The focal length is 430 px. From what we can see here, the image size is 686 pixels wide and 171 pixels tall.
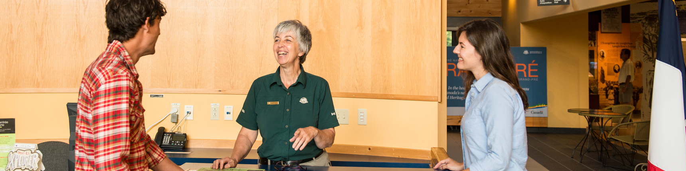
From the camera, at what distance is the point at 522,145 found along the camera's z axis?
1472 mm

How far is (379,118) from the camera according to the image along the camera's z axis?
3346 millimetres

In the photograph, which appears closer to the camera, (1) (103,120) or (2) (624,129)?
(1) (103,120)

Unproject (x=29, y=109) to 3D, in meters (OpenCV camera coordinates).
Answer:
(-2.46, 0.19, 3.34)

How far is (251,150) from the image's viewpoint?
3369 millimetres

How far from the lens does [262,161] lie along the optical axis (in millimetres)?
2208

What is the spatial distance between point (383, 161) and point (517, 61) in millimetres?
7023

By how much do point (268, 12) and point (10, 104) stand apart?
214cm

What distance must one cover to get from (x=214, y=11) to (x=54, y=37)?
4.11ft

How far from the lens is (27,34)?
131 inches

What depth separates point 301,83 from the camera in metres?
2.22

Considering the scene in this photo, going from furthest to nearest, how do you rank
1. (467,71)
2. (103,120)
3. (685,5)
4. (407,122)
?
(685,5), (407,122), (467,71), (103,120)

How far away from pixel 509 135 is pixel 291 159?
3.58ft

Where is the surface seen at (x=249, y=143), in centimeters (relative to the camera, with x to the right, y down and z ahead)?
(-47, 29, 218)

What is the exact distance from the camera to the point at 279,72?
2.27m

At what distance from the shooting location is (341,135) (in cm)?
339

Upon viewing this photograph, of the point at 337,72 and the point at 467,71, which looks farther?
the point at 337,72

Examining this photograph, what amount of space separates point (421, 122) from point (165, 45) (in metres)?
2.10

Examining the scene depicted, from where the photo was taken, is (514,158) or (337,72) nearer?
(514,158)

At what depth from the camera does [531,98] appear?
30.2 ft

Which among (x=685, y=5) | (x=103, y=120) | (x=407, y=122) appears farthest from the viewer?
(x=685, y=5)

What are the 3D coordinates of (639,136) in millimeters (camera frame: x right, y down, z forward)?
(3650, 635, 5444)

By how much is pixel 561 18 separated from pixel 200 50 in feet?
27.2
